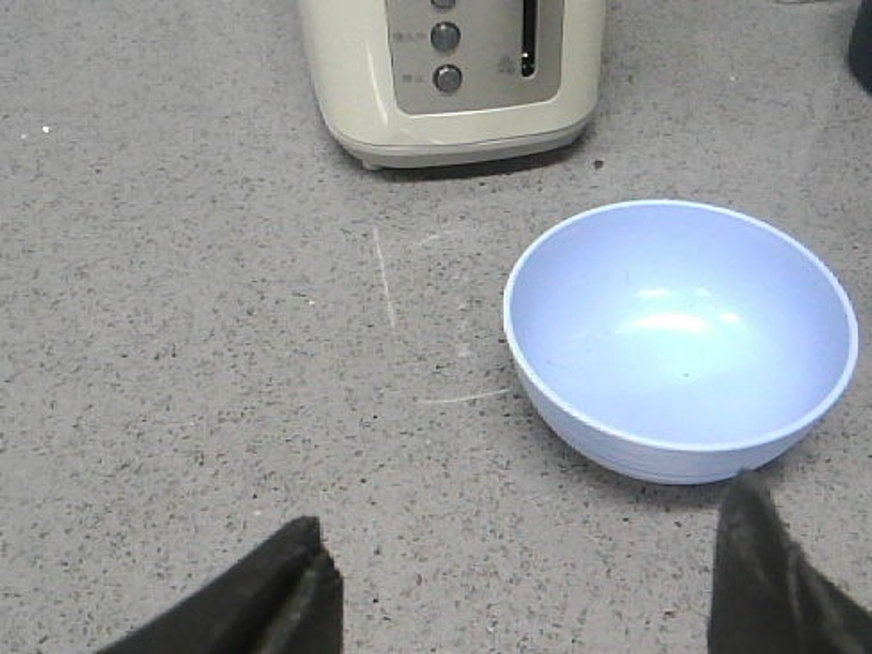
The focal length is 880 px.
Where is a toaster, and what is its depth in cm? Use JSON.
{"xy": [422, 81], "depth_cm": 42.2}
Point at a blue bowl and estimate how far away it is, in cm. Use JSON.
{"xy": [683, 338], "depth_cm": 38.7}
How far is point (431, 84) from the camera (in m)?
0.424
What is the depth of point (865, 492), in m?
0.349
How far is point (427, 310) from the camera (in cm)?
40.9
